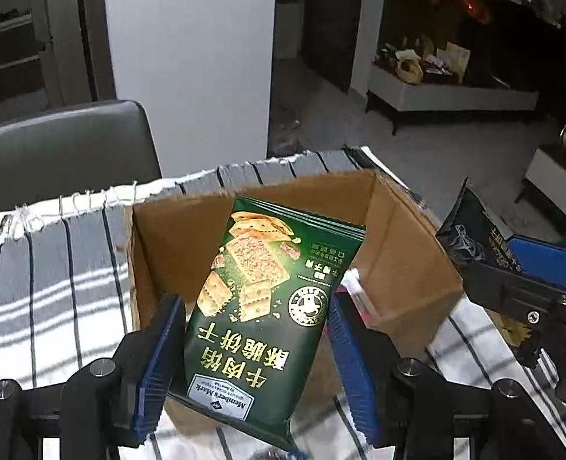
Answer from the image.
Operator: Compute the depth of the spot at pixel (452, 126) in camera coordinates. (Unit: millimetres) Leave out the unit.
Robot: 2489
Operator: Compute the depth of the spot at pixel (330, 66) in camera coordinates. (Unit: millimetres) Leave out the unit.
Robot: 2842
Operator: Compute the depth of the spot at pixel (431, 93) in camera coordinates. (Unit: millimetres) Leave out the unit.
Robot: 2114
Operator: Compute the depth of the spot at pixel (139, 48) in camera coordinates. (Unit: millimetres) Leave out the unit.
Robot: 1007
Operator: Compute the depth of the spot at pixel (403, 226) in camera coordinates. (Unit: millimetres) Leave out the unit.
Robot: 307
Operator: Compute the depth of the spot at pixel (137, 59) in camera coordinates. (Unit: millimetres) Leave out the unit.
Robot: 1031
